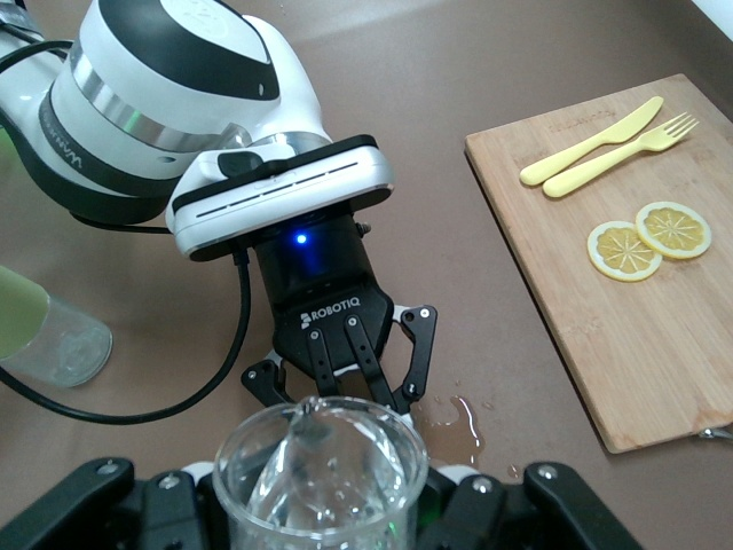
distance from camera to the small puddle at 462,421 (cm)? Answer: 35.1 centimetres
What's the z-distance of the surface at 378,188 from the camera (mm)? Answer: 221 millimetres
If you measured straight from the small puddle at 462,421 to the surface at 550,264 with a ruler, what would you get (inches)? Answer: 6.1 inches
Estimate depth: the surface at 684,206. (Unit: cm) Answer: 38.2 centimetres
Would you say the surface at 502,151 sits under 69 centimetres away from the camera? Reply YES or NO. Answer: YES
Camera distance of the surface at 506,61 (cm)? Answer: 54.6 centimetres
